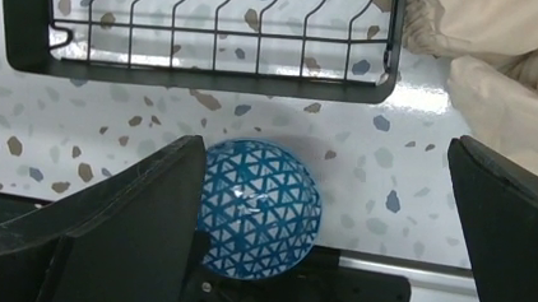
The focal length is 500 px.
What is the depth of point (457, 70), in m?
0.333
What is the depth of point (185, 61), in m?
0.429
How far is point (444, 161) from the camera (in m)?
0.432
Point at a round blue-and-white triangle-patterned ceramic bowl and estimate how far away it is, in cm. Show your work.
Position in the image: (261, 208)
Endpoints: (251, 279), (269, 141)
Apparent size = √((269 - 251)² + (279 - 141)²) = 139 px
True size ≈ 10.3 cm
Distance = focal length · true size / apparent size = 500 · 10.3 / 139 = 37.1 cm
